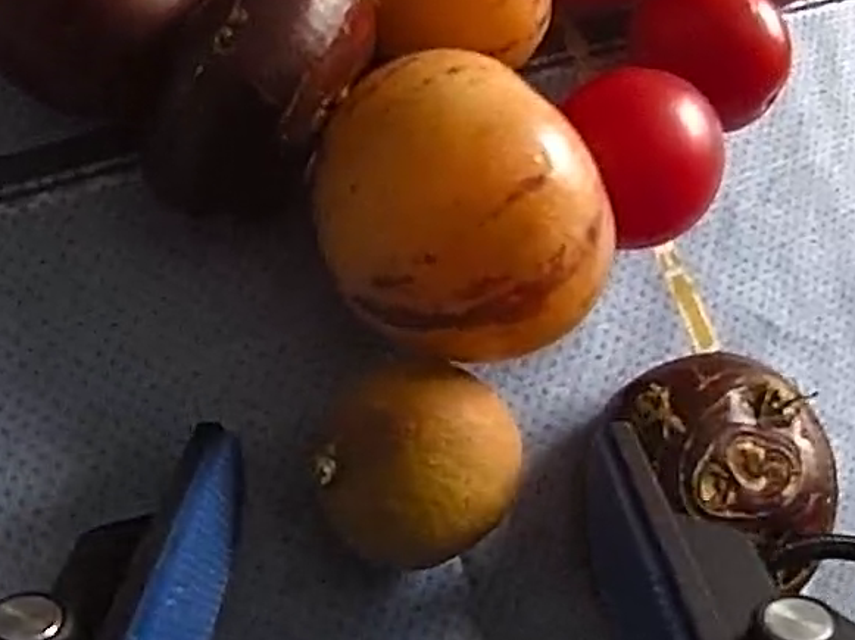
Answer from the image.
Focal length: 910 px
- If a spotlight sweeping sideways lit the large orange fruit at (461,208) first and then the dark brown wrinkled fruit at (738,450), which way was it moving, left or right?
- right
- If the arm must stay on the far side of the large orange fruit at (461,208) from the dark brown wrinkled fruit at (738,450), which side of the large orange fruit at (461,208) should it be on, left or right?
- left
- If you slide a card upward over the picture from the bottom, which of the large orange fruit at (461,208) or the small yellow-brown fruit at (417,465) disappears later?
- the large orange fruit
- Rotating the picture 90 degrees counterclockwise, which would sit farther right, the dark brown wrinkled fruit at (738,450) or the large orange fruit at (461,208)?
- the dark brown wrinkled fruit
